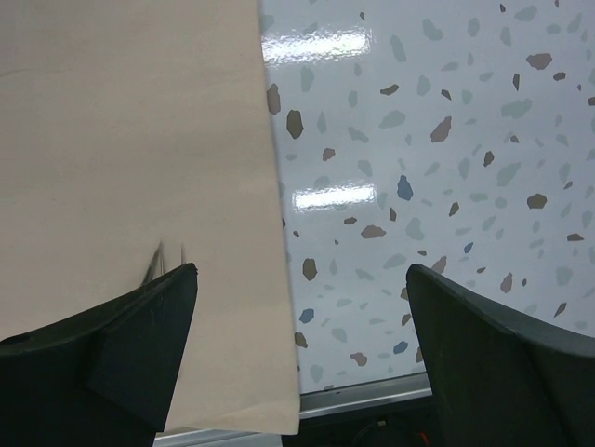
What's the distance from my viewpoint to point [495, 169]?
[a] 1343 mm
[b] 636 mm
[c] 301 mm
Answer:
c
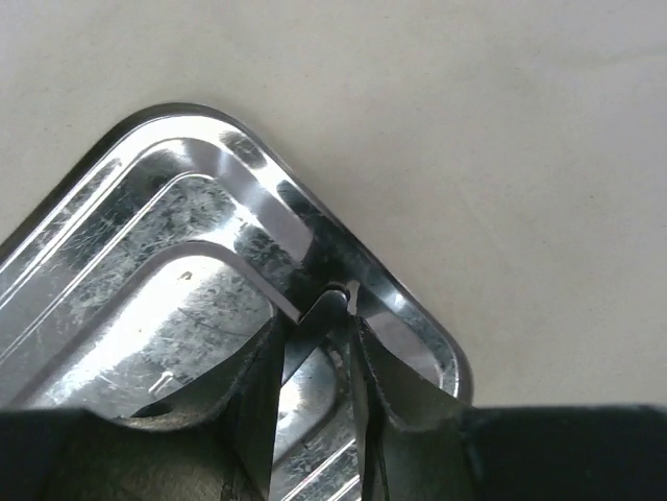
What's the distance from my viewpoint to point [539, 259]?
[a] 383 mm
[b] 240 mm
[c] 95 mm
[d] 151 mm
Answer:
d
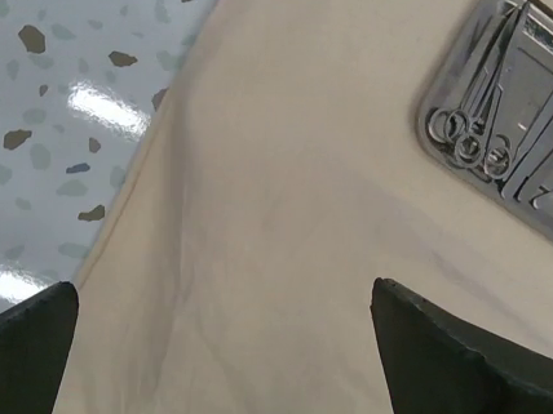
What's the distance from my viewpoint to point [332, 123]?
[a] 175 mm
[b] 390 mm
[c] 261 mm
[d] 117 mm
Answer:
b
